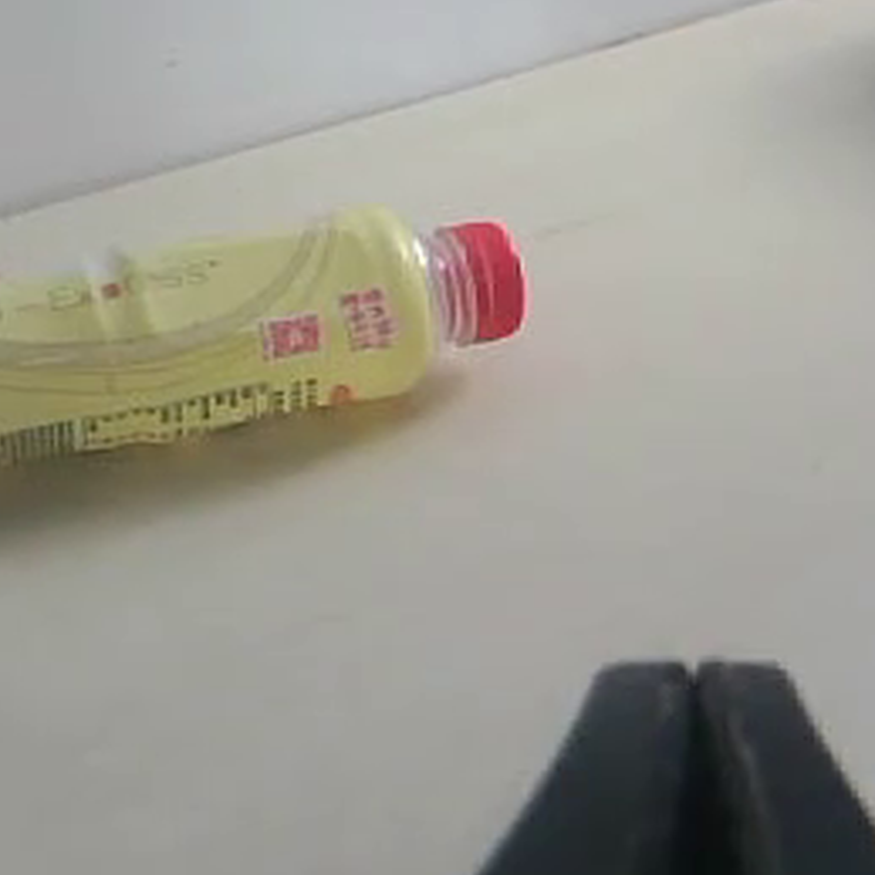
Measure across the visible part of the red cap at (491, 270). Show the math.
True size ≈ 3.8 cm
Endpoints: (481, 223), (505, 336)
Size in the image = sqrt((505 - 481)^2 + (336 - 223)^2) = 116 px
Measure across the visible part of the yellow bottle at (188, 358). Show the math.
True size ≈ 5.4 cm
Endpoints: (173, 248), (199, 429)
Size in the image = sqrt((199 - 173)^2 + (429 - 248)^2) = 183 px
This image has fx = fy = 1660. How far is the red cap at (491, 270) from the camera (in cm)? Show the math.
Distance = focal length * true size / size in the image = 1660 * 3.8 / 116 = 54.4 cm
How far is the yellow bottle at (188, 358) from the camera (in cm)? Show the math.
Distance = focal length * true size / size in the image = 1660 * 5.4 / 183 = 49.0 cm
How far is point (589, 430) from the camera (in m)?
0.540
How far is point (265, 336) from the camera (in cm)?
49.4
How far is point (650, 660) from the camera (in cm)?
44.5
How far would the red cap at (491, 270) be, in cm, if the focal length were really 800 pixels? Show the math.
Distance = focal length * true size / size in the image = 800 * 3.8 / 116 = 26.2 cm
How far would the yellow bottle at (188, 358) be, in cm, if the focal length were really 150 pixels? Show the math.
Distance = focal length * true size / size in the image = 150 * 5.4 / 183 = 4.4 cm
